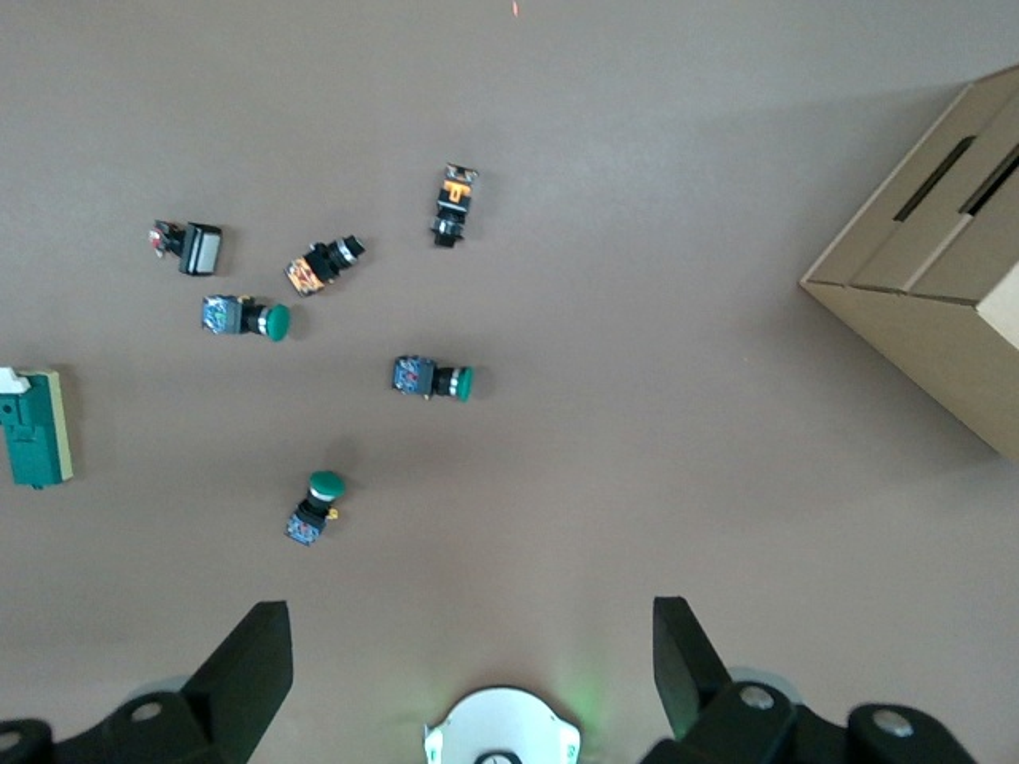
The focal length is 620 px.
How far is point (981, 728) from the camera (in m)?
0.748
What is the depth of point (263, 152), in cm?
60.4
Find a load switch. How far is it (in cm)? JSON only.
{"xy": [37, 427], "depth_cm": 63.2}
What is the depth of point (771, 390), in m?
0.657
